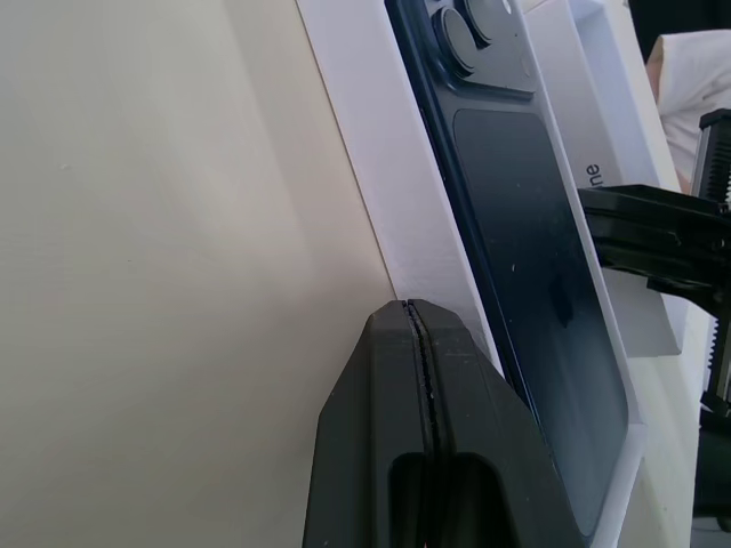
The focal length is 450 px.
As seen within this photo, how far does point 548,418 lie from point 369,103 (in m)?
0.082

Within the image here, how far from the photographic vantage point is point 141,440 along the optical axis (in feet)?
0.217

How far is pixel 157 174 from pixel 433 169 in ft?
0.171

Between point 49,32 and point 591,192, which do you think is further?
point 591,192

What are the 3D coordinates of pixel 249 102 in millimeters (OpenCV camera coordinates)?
(-23, -35, 89)

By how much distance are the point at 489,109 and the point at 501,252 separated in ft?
0.126

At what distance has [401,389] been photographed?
65 millimetres

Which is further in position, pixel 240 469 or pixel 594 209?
pixel 594 209

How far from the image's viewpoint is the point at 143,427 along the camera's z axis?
0.067m

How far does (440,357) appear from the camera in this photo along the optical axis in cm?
7.1

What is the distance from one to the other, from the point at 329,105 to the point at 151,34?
3.8 centimetres

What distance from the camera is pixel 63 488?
60 mm

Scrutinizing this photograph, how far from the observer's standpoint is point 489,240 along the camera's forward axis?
0.323 feet

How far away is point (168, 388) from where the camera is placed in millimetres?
69

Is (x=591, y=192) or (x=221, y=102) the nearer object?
(x=221, y=102)

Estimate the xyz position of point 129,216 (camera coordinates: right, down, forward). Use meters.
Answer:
(-0.036, -0.009, 0.069)

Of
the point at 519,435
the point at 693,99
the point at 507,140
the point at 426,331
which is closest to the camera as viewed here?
the point at 519,435

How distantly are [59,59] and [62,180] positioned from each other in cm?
1.9

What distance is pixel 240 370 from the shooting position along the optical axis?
0.077m

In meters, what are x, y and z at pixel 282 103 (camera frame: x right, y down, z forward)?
(-0.017, -0.036, 0.094)

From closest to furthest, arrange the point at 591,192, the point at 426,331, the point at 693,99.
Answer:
1. the point at 426,331
2. the point at 591,192
3. the point at 693,99

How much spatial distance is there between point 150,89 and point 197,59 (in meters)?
0.012

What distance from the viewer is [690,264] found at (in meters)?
0.161
